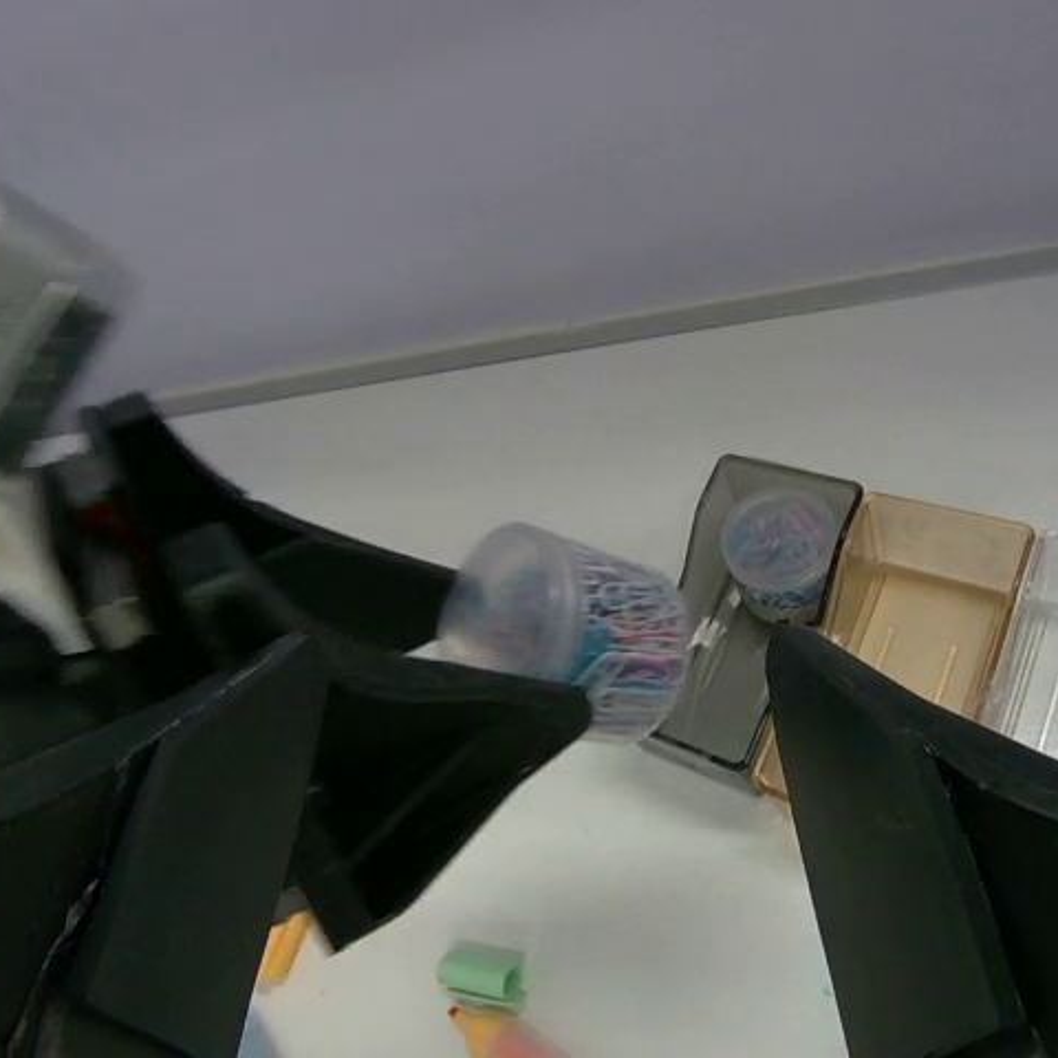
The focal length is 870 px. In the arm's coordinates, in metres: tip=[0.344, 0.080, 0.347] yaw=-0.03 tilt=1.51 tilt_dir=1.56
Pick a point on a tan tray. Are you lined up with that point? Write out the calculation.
Tan tray: at (931, 574)
Going straight down, the gripper lands at: (807, 970)
Error right in the image ≈ 0.096 m
Error up in the image ≈ 0.186 m
Image right, in the arm's axes = (cos(yaw), sin(yaw)) = (cos(-0.03), sin(-0.03)) = (1.000, -0.030)
Image up, in the arm's axes = (-sin(yaw), cos(yaw)) = (0.030, 1.000)
Move = error right × image right + error up × image up = 0.096 × (1.000, -0.030) + 0.186 × (0.030, 1.000) = (0.102, 0.183) m
Target = tip + move = (0.344, 0.080) + (0.102, 0.183) = (0.446, 0.263) m
Distance to move = √(0.102² + 0.183²) = 0.210 m
Lined up (within 0.02 m)? 0.210 ≥ 0.02, so no
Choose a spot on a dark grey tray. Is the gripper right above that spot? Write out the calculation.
Dark grey tray: at (715, 728)
Going straight down, the gripper lands at: (807, 970)
Error right in the image ≈ -0.029 m
Error up in the image ≈ 0.119 m
Image right, in the arm's axes = (cos(yaw), sin(yaw)) = (cos(-0.03), sin(-0.03)) = (1.000, -0.030)
Image up, in the arm's axes = (-sin(yaw), cos(yaw)) = (0.030, 1.000)
Move = error right × image right + error up × image up = -0.029 × (1.000, -0.030) + 0.119 × (0.030, 1.000) = (-0.025, 0.120) m
Target = tip + move = (0.344, 0.080) + (-0.025, 0.120) = (0.319, 0.200) m
Distance to move = √((-0.025)² + 0.120²) = 0.123 m
Lined up (within 0.02 m)? 0.123 ≥ 0.02, so no
